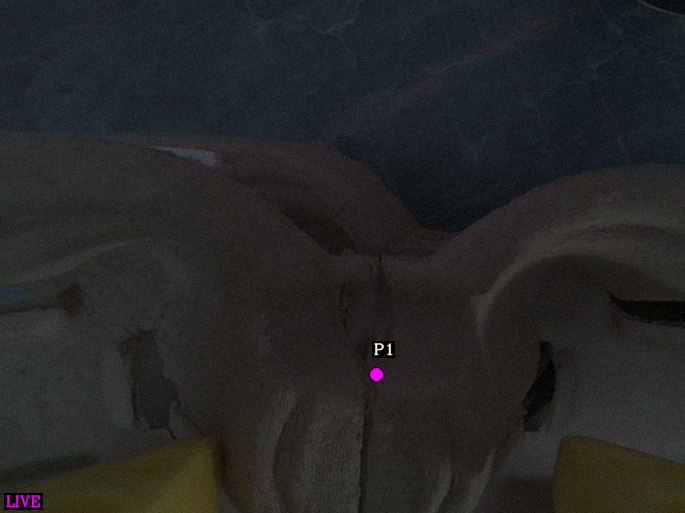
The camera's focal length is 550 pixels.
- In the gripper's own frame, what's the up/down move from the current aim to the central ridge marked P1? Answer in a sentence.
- Shift 2.4 cm up to line up.
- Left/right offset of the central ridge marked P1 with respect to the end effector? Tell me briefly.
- 0.2 cm left, roughly.
